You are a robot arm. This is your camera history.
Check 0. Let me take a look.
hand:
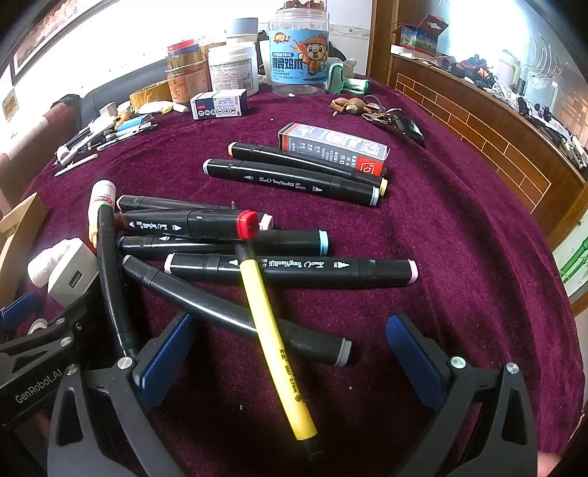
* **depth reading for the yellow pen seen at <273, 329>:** 9 centimeters
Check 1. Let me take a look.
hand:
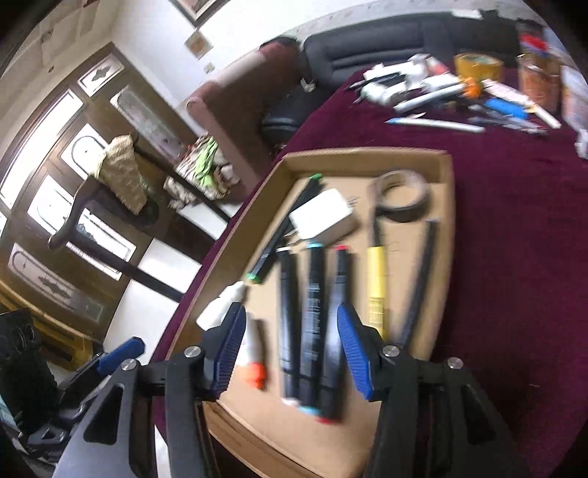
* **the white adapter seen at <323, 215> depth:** 21 centimeters
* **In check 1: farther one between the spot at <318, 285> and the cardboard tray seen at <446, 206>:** the spot at <318, 285>
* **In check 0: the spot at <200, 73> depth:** 30 centimeters
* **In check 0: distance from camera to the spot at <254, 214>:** 10 centimeters
